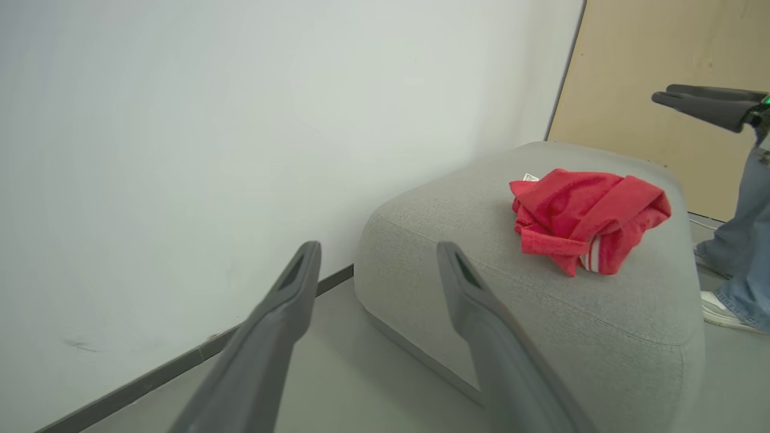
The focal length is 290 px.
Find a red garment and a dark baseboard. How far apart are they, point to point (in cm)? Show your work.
Red garment: pixel (586, 212), depth ≈ 41.1 cm
Dark baseboard: pixel (124, 396), depth ≈ 57.7 cm
Offset in the image plane ≈ 91.8 cm
Depth offset = 57.7 - 41.1 = 16.6 cm
Straight-line distance = √(offset in the image plane² + depth offset²) = √(91.8² + 16.6²) = 93.3 cm
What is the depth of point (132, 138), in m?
0.459
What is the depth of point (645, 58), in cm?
180.0
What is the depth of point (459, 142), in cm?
118.9
